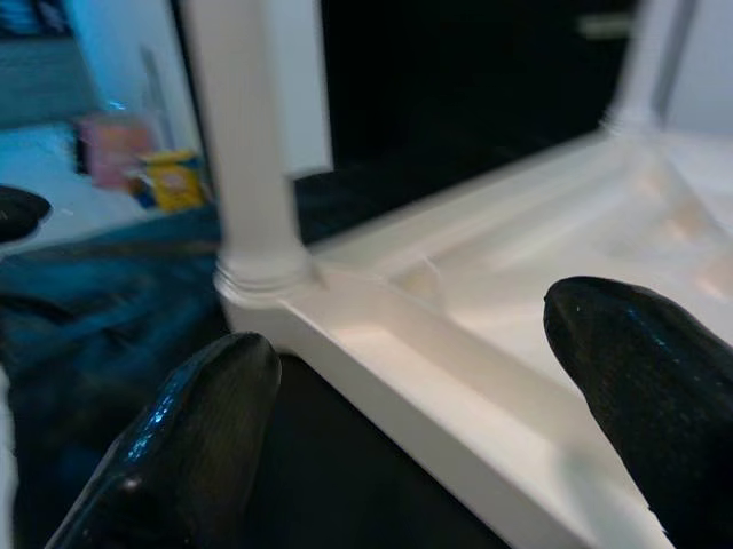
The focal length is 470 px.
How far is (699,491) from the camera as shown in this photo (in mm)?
61

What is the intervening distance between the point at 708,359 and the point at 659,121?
23.69 inches

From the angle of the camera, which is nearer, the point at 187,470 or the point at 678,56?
the point at 187,470

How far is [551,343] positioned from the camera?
0.333 ft

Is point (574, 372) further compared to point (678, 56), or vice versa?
point (678, 56)

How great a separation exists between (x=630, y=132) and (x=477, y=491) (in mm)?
450

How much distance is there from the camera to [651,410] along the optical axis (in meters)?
0.07

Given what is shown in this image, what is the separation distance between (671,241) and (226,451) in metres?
0.42

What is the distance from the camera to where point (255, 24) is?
0.20m

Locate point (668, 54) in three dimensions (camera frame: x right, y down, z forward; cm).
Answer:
(29.8, -21.2, 46.3)

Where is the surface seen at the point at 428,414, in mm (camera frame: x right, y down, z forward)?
(24, 59, 187)

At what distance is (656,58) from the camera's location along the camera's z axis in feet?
1.51

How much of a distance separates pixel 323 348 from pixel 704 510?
0.18 m

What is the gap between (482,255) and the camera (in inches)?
13.19

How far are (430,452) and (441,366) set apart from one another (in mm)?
55

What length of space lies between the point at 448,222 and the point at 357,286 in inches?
4.41

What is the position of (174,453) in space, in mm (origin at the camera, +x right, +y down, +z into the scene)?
(-26, 25, 63)

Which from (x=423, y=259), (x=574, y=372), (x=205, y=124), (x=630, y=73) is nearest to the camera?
(x=574, y=372)

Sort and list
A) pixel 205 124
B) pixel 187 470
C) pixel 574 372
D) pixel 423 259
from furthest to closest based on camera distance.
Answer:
pixel 423 259 → pixel 205 124 → pixel 574 372 → pixel 187 470

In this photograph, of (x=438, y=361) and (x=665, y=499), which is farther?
(x=438, y=361)

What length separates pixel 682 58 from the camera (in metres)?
0.53

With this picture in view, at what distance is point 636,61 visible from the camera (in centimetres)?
46.8

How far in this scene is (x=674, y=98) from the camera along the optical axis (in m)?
0.54
